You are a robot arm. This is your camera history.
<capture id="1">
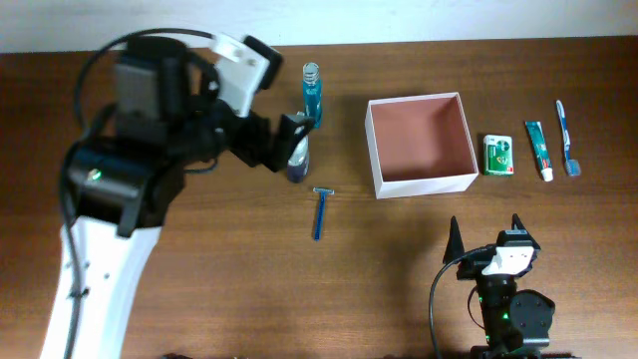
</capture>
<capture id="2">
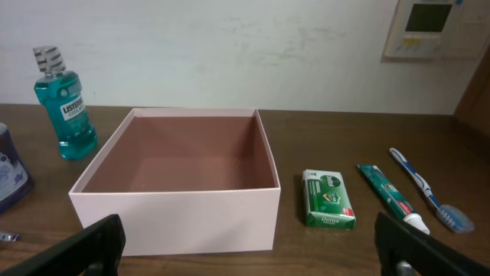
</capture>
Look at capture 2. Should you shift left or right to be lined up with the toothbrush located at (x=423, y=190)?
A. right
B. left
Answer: A
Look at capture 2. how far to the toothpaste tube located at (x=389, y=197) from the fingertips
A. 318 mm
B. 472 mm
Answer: A
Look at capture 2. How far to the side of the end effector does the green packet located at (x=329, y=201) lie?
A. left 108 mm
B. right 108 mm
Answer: B
